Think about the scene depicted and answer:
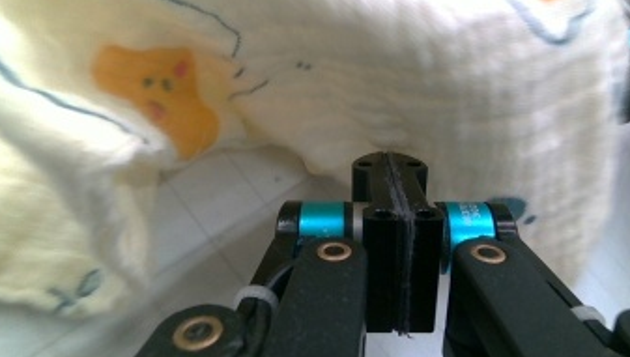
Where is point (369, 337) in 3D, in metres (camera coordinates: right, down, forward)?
(0.016, 0.046, 0.118)

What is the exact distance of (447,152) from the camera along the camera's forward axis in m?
0.100

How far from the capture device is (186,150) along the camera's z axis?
4.65 inches

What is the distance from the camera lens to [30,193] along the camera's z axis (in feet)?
0.330

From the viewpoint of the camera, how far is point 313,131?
0.111 meters

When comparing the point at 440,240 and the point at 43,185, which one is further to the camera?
the point at 43,185

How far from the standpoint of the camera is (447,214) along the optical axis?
80mm

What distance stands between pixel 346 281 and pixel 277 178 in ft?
0.203

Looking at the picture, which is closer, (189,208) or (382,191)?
(382,191)

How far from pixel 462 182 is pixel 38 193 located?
0.104m

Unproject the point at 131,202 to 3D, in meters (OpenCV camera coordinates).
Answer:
(-0.047, 0.006, 0.108)

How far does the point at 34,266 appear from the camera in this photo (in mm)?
96

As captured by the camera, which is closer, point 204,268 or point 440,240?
point 440,240

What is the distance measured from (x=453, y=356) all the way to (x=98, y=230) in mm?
86

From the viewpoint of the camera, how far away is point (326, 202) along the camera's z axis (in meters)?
0.083

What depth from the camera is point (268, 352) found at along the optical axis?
51mm
